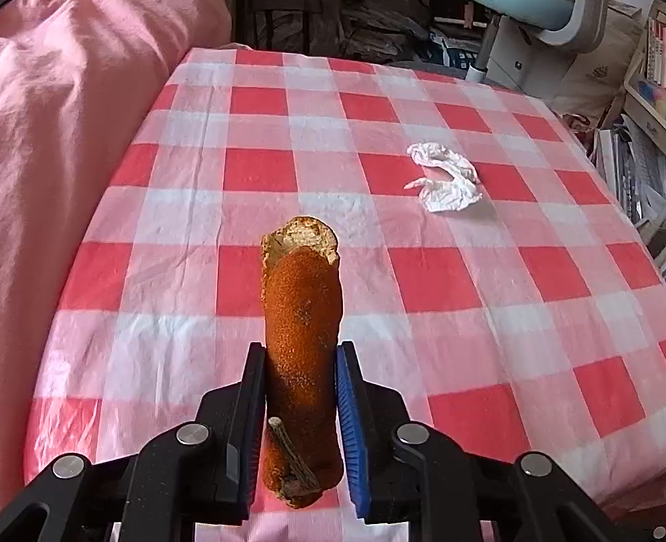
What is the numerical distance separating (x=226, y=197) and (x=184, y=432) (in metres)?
0.228

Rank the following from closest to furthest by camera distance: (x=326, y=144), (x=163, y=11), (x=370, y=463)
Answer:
1. (x=370, y=463)
2. (x=326, y=144)
3. (x=163, y=11)

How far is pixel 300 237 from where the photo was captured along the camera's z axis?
0.129 meters

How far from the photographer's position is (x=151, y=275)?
0.228 meters

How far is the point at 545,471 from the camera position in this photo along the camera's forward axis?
6.6cm

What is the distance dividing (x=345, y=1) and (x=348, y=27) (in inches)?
6.55

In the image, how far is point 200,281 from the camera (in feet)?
0.763

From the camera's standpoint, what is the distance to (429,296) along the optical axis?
257mm

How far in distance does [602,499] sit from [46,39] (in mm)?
650

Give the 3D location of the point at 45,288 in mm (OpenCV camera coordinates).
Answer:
(-169, 12, 200)

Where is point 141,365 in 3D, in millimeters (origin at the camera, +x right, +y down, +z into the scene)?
(-97, 49, 190)

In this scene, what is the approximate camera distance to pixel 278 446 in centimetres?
10.3

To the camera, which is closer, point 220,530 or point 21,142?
point 220,530

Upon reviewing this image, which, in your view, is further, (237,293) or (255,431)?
(237,293)

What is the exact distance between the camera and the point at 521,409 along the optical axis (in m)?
0.214

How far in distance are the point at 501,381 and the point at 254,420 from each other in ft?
0.606

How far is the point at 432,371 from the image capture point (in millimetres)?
223

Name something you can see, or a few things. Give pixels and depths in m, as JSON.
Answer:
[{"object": "bench", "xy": [499, 285], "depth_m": 0.274}]
